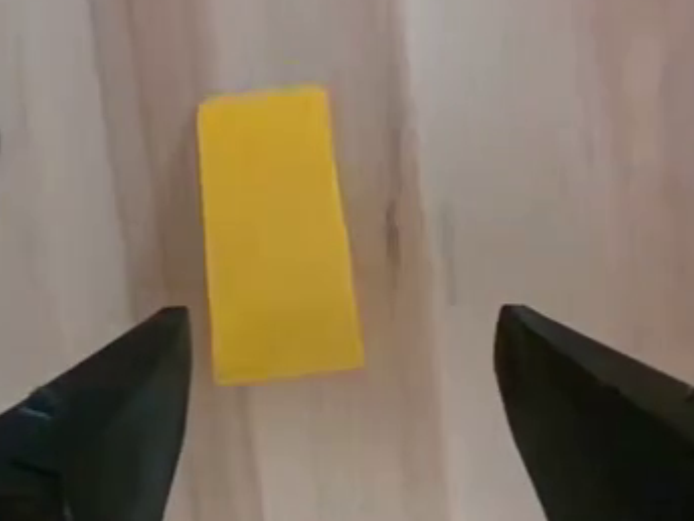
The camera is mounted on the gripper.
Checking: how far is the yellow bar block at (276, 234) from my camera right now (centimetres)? Roughly 13.5 cm from the viewpoint.
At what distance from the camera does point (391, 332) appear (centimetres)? Point (391, 332) sits about 15.5 cm away.
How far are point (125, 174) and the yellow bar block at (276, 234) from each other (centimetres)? The distance is about 4.4 cm.
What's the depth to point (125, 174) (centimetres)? It's roughly 15.1 cm from the lens.
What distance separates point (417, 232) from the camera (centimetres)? 15.4 cm from the camera.
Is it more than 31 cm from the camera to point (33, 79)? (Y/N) N
